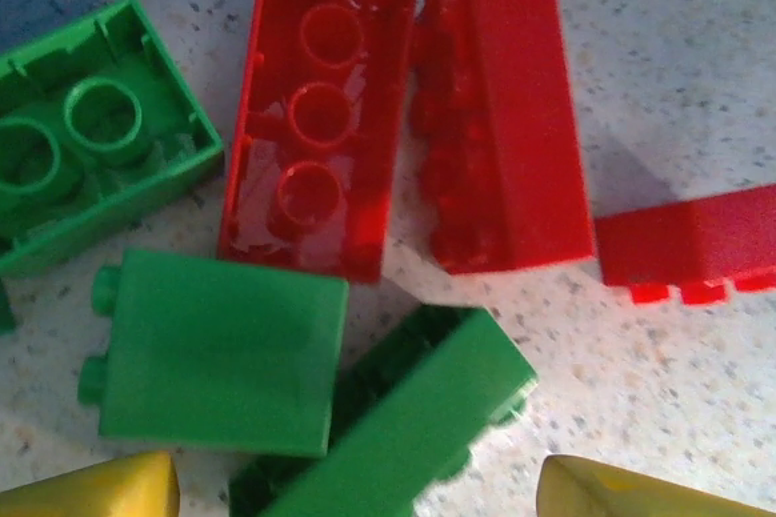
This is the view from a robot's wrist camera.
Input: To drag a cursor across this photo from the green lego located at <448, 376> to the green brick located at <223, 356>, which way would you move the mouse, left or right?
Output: left
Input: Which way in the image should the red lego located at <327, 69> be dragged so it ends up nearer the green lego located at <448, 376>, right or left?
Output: right
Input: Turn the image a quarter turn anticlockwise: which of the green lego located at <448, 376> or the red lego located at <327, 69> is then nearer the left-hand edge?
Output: the red lego
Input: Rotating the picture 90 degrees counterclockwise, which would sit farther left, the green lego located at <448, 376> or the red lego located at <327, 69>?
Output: the red lego
